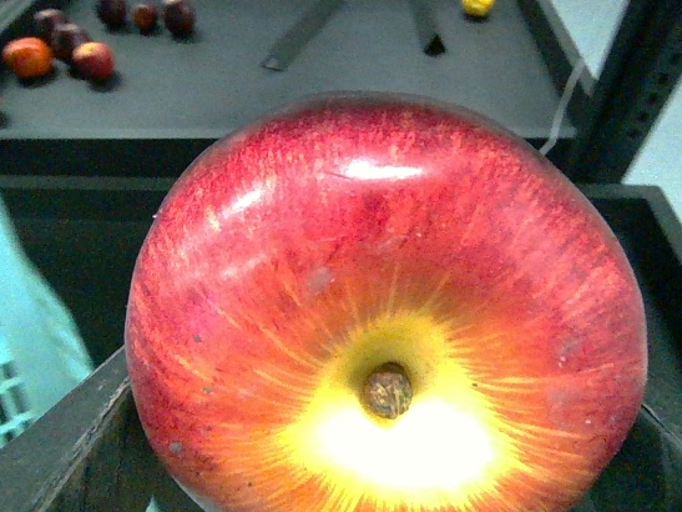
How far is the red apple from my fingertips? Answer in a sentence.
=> Measured at the fingertips, my distance to the red apple is 4.2 cm.
